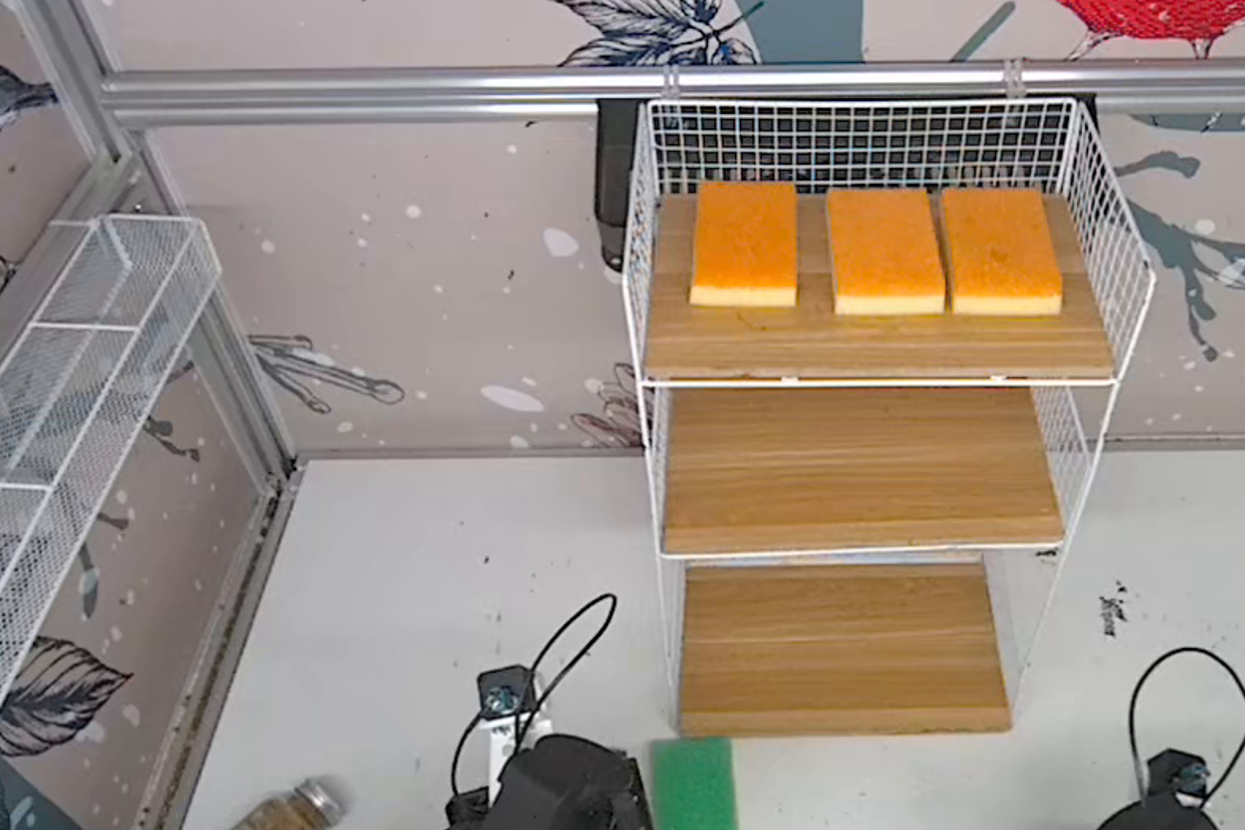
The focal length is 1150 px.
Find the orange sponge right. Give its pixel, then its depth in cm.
(1001, 257), 74.7 cm
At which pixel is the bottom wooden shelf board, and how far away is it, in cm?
(767, 651), 106.0 cm
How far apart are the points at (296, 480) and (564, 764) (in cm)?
76.2
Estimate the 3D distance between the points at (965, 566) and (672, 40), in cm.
54.1
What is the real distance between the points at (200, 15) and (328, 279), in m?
0.257
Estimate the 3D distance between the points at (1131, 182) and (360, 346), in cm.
76.3
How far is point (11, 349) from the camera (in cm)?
80.5
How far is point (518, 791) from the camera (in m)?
0.600
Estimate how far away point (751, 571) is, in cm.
111.5
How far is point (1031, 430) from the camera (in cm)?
90.5
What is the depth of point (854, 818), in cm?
96.0
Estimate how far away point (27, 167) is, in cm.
88.5
